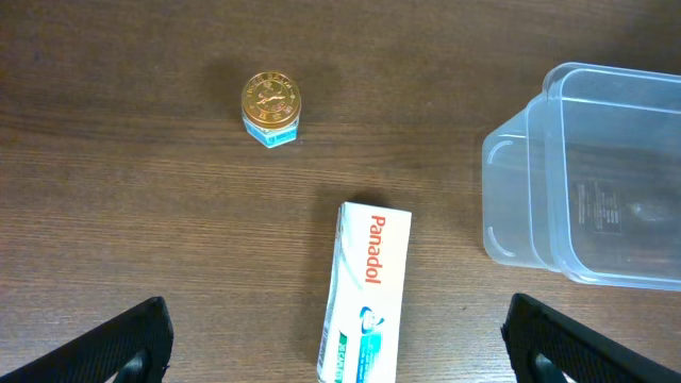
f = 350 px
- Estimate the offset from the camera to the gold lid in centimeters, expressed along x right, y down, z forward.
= (-4.8, -6.5, 23.2)
